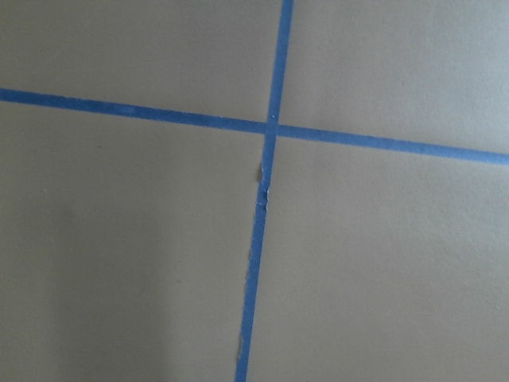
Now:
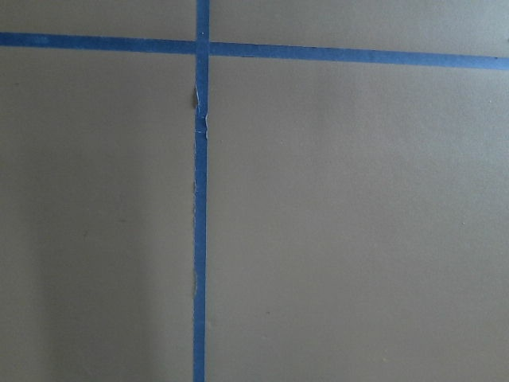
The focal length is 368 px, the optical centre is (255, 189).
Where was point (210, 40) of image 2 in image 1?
[279, 123]
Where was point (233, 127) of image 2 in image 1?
[291, 202]
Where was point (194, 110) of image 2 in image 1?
[258, 183]
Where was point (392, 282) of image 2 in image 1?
[427, 360]
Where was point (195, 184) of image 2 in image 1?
[251, 251]
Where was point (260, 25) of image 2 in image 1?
[325, 113]
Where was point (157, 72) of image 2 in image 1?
[229, 147]
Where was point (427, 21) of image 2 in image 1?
[473, 122]
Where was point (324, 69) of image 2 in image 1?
[379, 156]
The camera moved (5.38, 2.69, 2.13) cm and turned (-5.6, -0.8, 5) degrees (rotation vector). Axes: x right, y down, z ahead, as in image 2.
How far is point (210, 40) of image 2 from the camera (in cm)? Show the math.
Same point in image 1: (279, 123)
Lens distortion: small
Without the rotation = (279, 123) rotated by (5.6, 0.8, -5) degrees = (277, 83)
Parallax in x = 277 - 210 = 67 px
Pixels from centre = 277 - 255 = 22 px
Depth = (focal length · move right - pixels from centre · move ahead) / parallax = (368 · 5.38 - 22 · 2.13) / 67 = (1979.84 - 46.86) / 67 = 1932.98 / 67 = 28.9 cm
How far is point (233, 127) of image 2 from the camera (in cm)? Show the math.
Same point in image 1: (291, 202)
Lens distortion: small
Without the rotation = (291, 202) rotated by (5.6, 0.8, -5) degrees = (296, 163)
Parallax in x = 296 - 233 = 63 px
Pixels from centre = 296 - 255 = 41 px
Depth = (focal length · move right - pixels from centre · move ahead) / parallax = (368 · 5.38 - 41 · 2.13) / 63 = (1979.84 - 87.33) / 63 = 1892.51 / 63 = 30.0 cm
